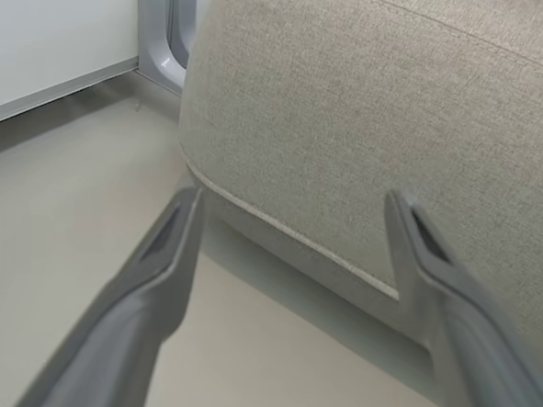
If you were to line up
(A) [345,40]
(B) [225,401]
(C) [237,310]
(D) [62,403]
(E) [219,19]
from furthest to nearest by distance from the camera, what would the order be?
(C) [237,310] > (B) [225,401] > (E) [219,19] > (A) [345,40] > (D) [62,403]

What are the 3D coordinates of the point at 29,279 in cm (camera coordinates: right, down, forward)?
(-24.1, 7.6, 45.8)

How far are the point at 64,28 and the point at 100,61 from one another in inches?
3.17

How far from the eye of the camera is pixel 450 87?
0.961ft

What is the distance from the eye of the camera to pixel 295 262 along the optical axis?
0.461 meters

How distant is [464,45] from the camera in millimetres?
290

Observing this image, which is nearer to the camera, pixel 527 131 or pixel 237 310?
pixel 527 131

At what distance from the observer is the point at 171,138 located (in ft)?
2.194

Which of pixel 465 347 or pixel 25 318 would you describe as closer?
pixel 465 347

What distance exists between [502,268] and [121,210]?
415mm

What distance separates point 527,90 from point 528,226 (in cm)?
9.1

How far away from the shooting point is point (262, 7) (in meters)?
0.339

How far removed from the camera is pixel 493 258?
32.3 centimetres

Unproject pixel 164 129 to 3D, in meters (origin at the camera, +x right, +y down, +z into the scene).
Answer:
(-0.159, -0.113, 0.680)

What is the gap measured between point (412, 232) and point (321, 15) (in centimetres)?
27.0

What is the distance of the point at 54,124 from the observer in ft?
2.077

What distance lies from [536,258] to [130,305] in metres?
0.312

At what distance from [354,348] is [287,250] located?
132mm

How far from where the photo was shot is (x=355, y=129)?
0.330 meters

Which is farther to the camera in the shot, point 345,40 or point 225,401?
point 225,401

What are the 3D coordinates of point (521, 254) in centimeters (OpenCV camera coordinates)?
(17.6, 3.6, 31.2)

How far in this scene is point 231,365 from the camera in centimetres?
44.1

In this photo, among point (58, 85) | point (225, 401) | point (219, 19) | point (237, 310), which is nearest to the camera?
point (219, 19)
